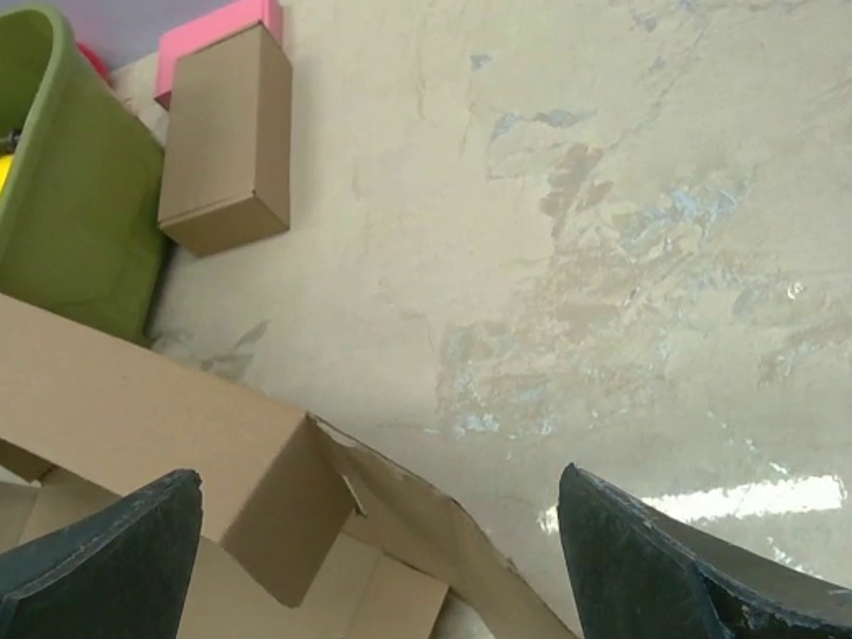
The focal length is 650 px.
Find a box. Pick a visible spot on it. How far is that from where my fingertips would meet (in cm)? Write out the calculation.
Where the fingertips would meet: pixel (375, 482), depth: about 14.9 cm
Box: pixel (224, 189), depth: about 49.3 cm
Ahead = object depth - fingertip depth = 49.3 - 14.9 = 34.4 cm
Right of the fingertips: about -11.9 cm
Down from the fingertips: about -18.2 cm
Total distance = sqrt(ahead^2 + right^2 + down^2) = sqrt(34.4^2 + (-11.9)^2 + (-18.2)^2) = 40.7 cm
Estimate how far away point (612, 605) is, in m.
0.113
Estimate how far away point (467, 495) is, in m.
0.398
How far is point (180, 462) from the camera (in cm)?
24.8
